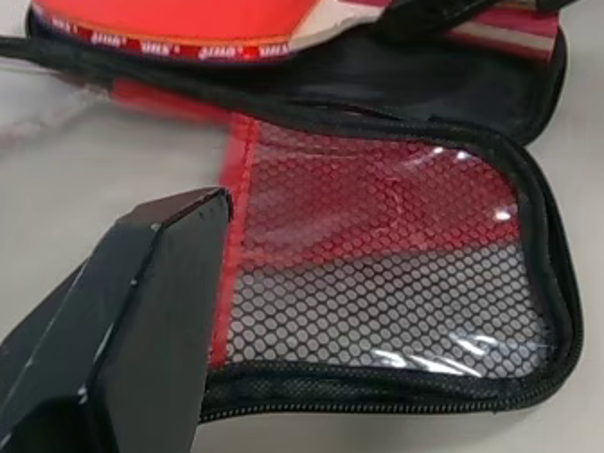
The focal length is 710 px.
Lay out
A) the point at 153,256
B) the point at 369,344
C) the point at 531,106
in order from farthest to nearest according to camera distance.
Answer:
the point at 531,106 > the point at 369,344 > the point at 153,256

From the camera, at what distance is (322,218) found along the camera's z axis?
258 mm

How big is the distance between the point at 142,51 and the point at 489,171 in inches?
6.03

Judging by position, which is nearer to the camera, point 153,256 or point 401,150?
point 153,256

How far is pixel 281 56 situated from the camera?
31.0 centimetres

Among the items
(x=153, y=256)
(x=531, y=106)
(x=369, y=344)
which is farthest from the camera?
(x=531, y=106)

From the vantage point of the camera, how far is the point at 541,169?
0.255m

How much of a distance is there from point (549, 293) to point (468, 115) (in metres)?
0.099

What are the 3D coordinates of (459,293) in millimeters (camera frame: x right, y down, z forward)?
(51, 22, 230)

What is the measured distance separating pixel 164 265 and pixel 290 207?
187 mm

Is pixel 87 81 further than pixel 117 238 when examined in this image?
Yes

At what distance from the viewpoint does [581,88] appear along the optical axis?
0.308 meters

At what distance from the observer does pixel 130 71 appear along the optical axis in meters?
0.305

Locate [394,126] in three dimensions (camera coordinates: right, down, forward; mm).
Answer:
(37, -40, 284)

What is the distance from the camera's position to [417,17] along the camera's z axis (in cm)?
31.2

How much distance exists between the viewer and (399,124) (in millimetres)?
284

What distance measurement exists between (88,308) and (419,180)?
0.210 meters

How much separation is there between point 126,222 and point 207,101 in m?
0.227

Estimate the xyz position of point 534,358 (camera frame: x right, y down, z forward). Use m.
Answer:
(0.069, 0.039, 0.210)

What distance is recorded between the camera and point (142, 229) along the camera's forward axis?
8.0 centimetres

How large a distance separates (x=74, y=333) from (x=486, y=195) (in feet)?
0.696

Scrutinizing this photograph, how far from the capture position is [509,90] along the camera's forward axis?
0.991ft
